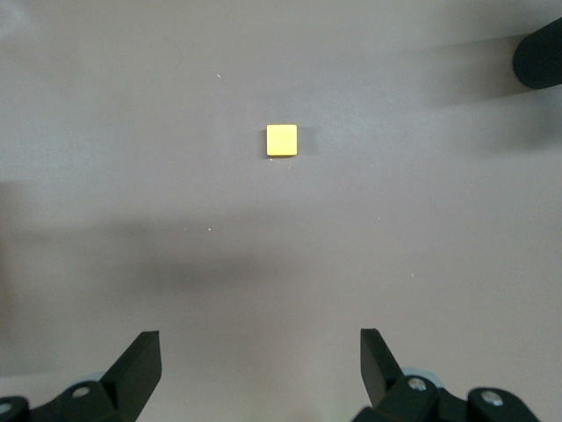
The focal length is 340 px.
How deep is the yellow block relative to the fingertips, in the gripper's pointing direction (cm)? 41.9 centimeters
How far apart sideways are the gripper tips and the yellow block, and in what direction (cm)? 1.3 centimeters right
